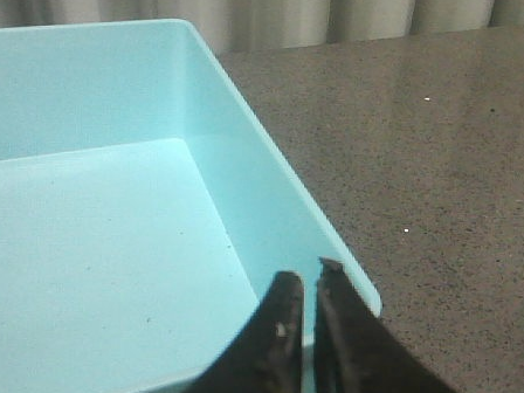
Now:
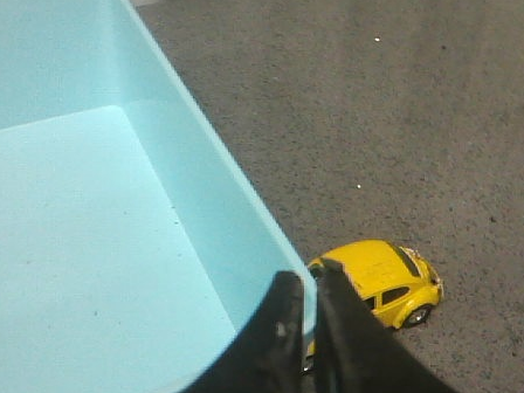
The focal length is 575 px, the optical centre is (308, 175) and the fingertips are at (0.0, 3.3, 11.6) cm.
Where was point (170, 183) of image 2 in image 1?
[225, 210]
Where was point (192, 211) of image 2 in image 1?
[246, 236]
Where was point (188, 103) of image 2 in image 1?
[258, 130]
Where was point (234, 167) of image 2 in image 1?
[301, 188]
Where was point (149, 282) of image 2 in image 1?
[200, 297]
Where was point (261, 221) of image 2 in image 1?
[326, 242]
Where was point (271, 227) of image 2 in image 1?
[339, 247]
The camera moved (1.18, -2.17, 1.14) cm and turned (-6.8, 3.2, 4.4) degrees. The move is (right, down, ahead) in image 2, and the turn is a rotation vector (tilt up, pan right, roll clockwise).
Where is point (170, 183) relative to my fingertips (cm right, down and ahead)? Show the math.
Same point in image 1: (225, 210)
Lens distortion: small
With the camera's turn undone = (225, 210) rotated by (6.8, -3.2, -4.4) degrees = (192, 149)
Shift in y = 149 - 183 = -34 px
Pixels from centre = 149 - 175 = -26 px
Depth = (focal length * move down - pixels from centre * move ahead) / shift = (575 * (-2.17) - (-26) * 1.14) / (-34) = (-1247.75 - (-29.64)) / (-34) = -1218.11 / (-34) = 35.8 cm
Right of the camera = (x - centre x) * depth / focal length = (170 - 308) * 35.8 / 575 = -8.6 cm
Down from the camera = (y - centre y) * depth / focal length = (183 - 175) * 35.8 / 575 = 0.5 cm
Offset = (right, down, depth) - fingertips = (-8.6, 0.5, 35.8) - (0.0, 3.3, 11.6) = (-8.6, -2.8, 24.2) cm
Between the fingers? no
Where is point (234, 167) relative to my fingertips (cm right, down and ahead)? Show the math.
Same point in image 1: (301, 188)
Lens distortion: small
With the camera's turn undone = (301, 188) rotated by (6.8, -3.2, -4.4) degrees = (267, 121)
Shift in y = 121 - 167 = -46 px
Pixels from centre = 121 - 175 = -54 px
Depth = (focal length * move down - pixels from centre * move ahead) / shift = (575 * (-2.17) - (-54) * 1.14) / (-46) = (-1247.75 - (-61.56)) / (-46) = -1186.19 / (-46) = 25.8 cm
Right of the camera = (x - centre x) * depth / focal length = (234 - 308) * 25.8 / 575 = -3.3 cm
Down from the camera = (y - centre y) * depth / focal length = (167 - 175) * 25.8 / 575 = -0.4 cm
Offset = (right, down, depth) - fingertips = (-3.3, -0.4, 25.8) - (0.0, 3.3, 11.6) = (-3.3, -3.7, 14.2) cm
Between the fingers? no
